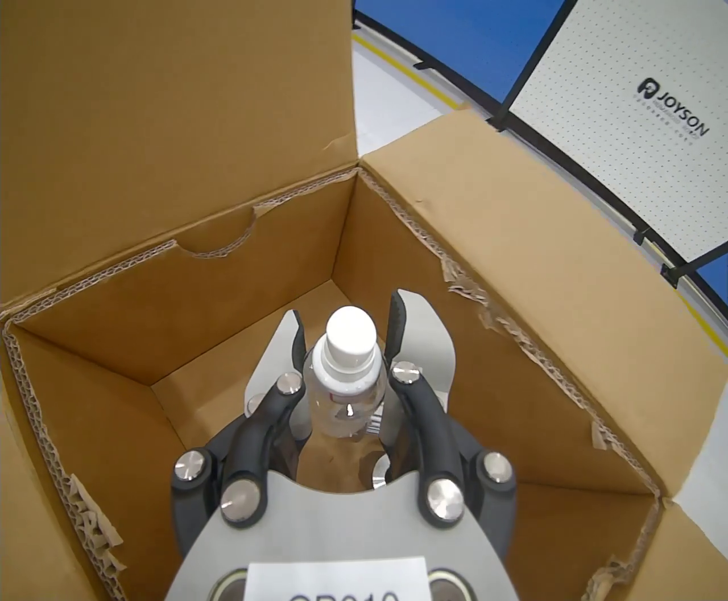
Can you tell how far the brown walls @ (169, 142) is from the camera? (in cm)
Roughly 12.3 cm
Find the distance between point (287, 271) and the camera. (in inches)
Roughly 10.0 in
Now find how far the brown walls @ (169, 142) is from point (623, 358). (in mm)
Roughly 294 mm
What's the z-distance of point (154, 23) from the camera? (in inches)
Roughly 3.7 in
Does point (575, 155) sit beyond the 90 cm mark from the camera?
Yes
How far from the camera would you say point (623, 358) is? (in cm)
Roughly 17.4 cm
